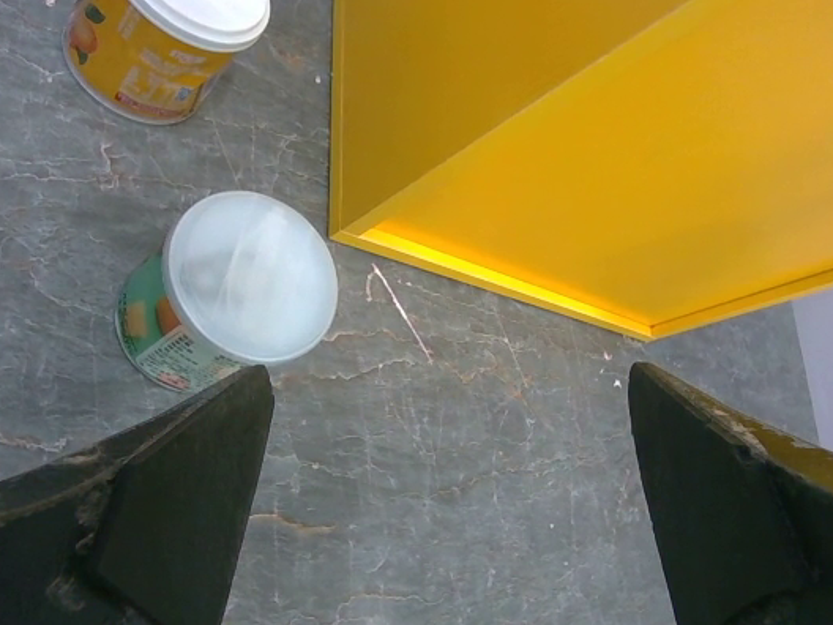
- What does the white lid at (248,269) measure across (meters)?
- My estimate is 0.067 metres.
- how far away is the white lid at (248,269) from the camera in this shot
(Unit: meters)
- I'd estimate 0.227 metres.
